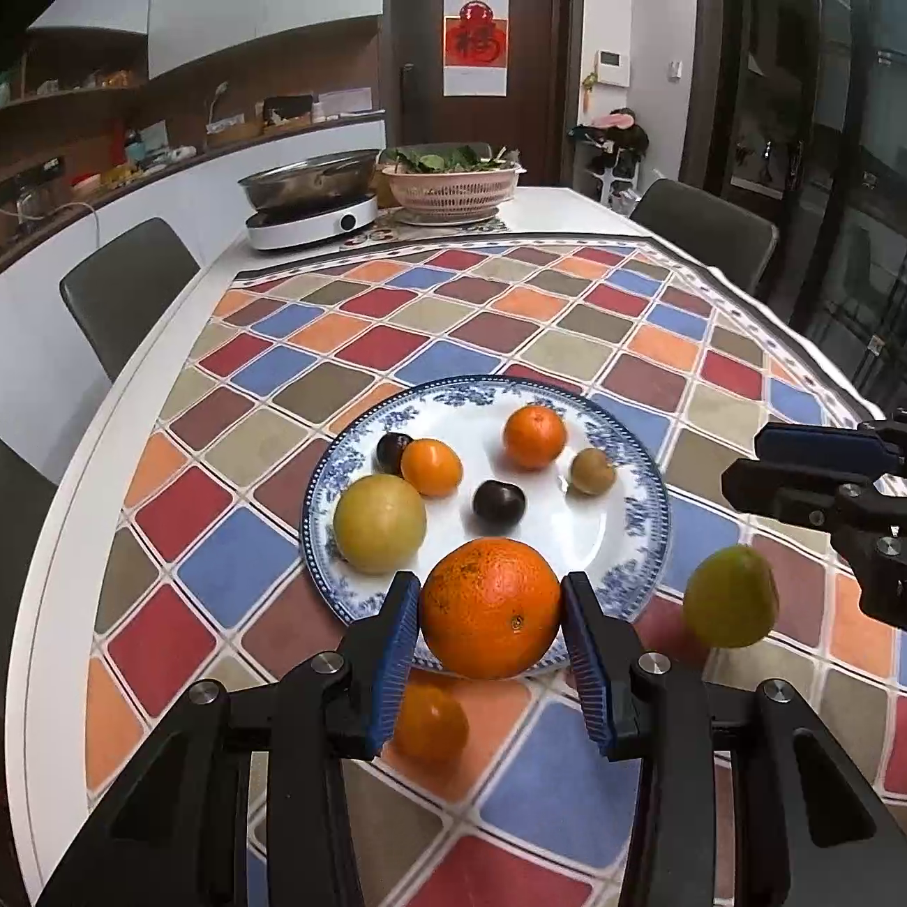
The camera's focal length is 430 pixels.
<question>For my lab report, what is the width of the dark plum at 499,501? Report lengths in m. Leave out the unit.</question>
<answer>0.028</answer>
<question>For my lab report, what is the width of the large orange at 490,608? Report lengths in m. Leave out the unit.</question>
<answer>0.037</answer>
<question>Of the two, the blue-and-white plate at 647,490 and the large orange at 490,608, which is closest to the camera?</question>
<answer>large orange</answer>
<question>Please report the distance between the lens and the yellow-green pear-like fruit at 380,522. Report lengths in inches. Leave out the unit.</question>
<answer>7.8</answer>
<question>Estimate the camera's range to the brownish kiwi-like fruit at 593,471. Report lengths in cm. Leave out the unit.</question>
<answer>24.8</answer>
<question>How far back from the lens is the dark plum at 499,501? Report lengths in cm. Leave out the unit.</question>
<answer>23.0</answer>
